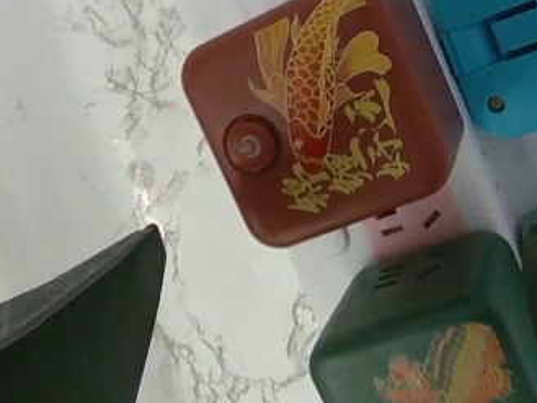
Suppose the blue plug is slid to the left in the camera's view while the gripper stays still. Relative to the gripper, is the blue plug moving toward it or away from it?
toward it

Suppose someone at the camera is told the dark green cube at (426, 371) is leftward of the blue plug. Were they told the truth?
yes

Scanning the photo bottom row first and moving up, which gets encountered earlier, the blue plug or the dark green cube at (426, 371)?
the dark green cube

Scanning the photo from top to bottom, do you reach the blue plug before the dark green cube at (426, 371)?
yes

